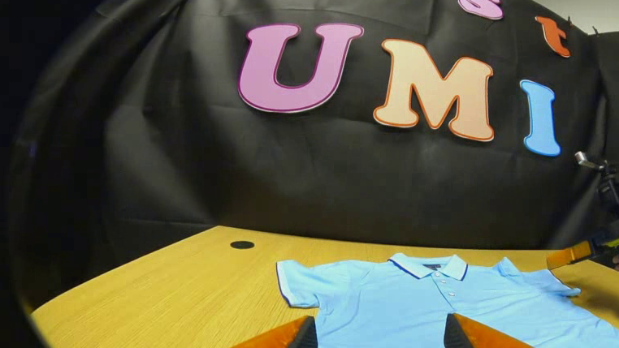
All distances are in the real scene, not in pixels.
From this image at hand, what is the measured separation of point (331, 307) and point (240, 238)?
367mm

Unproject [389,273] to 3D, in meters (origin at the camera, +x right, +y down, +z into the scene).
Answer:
(0.134, 0.198, 0.405)

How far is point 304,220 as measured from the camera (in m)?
0.648

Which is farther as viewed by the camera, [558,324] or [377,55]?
[377,55]

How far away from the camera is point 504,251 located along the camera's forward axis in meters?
0.547

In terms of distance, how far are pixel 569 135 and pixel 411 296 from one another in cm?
77.0

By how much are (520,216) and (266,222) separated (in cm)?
71.5

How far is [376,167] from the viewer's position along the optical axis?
0.609m

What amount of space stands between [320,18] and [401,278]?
759 millimetres

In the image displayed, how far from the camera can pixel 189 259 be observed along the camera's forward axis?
42.3 centimetres

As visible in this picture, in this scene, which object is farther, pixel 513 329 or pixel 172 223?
pixel 172 223

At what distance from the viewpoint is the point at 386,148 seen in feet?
1.981

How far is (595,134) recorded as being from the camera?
1.552 ft

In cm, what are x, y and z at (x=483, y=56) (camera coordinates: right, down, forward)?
(45.8, -42.0, 56.1)

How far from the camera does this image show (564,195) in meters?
0.514

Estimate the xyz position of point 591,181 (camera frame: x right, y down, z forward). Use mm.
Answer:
(935, -24, 490)

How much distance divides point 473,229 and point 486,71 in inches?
20.42

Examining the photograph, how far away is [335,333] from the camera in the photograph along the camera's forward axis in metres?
0.223

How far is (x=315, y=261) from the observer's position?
476mm

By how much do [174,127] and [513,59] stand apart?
101.0 centimetres

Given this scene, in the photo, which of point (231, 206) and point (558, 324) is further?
point (231, 206)
